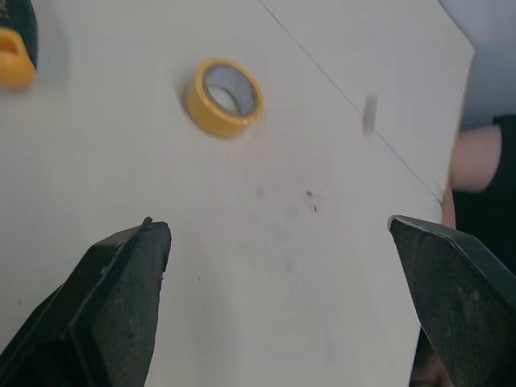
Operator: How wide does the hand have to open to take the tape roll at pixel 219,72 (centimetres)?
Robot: 4.1
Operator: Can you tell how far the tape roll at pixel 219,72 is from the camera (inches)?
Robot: 7.5
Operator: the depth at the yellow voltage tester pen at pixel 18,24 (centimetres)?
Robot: 13.4
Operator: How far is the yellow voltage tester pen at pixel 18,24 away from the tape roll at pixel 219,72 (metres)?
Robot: 0.097
